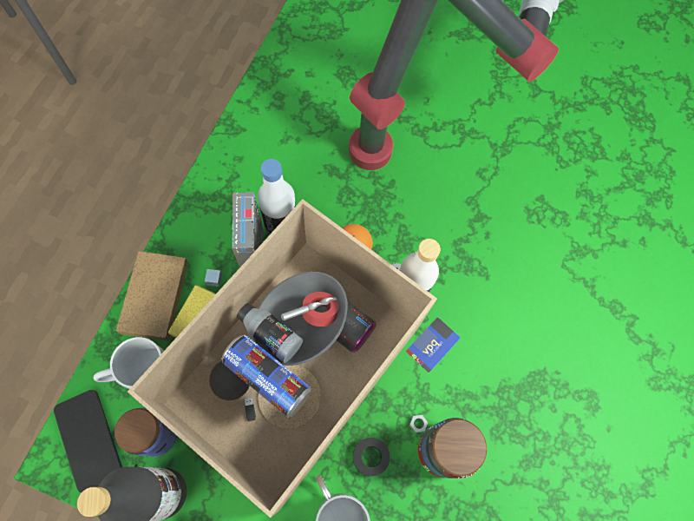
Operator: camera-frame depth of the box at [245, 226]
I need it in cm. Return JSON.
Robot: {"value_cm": 91.3}
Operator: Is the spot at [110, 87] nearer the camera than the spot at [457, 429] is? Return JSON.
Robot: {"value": false}
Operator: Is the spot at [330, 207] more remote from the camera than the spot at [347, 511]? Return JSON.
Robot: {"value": true}
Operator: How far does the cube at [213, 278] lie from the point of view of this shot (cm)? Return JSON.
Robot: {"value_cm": 102.6}
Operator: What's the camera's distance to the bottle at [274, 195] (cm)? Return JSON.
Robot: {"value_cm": 91.8}
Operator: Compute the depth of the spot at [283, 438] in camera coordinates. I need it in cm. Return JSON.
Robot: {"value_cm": 95.7}
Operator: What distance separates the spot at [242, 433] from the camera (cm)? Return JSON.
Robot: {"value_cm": 95.8}
